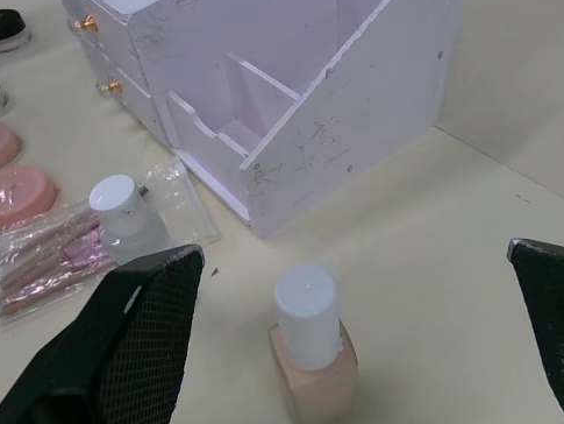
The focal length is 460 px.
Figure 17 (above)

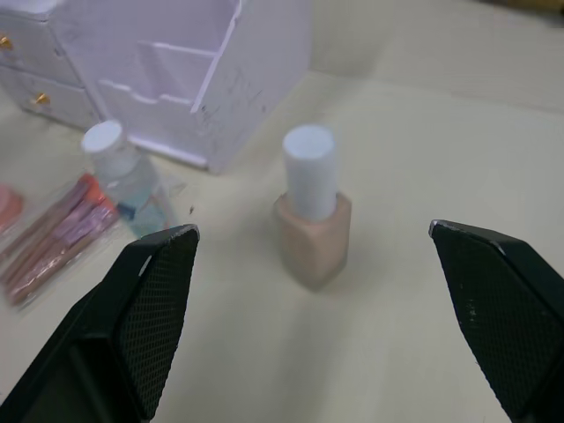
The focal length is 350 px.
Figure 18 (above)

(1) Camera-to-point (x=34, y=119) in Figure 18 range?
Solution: 36.8 centimetres or so.
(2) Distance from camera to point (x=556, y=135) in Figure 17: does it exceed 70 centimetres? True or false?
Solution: False.
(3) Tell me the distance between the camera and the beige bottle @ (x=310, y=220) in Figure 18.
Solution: About 18.1 centimetres.
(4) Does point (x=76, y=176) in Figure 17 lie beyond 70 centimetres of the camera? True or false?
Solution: False.
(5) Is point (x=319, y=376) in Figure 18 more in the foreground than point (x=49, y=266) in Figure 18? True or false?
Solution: True.
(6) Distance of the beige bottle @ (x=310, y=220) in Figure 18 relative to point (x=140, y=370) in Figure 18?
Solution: 12.6 centimetres or so.
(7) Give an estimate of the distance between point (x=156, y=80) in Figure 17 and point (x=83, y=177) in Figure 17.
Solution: It's about 10.5 centimetres.
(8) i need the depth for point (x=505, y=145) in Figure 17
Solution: 34.9 centimetres, roughly.
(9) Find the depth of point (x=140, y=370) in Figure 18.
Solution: That's 6.4 centimetres.
